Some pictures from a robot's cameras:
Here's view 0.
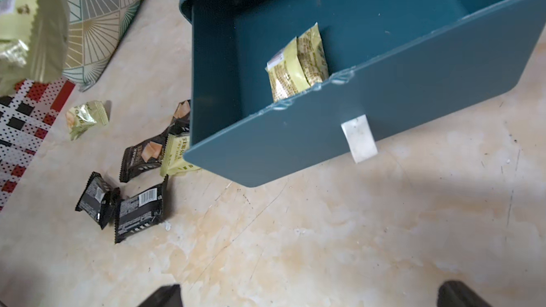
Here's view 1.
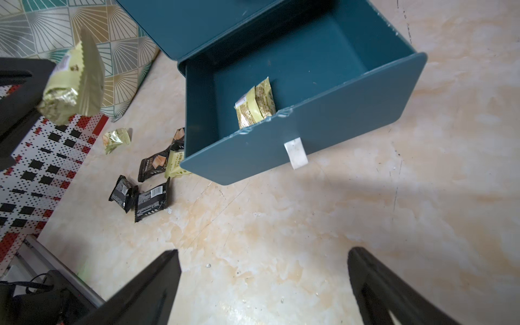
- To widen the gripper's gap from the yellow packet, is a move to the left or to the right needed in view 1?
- Right.
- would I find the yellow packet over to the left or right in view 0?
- Left.
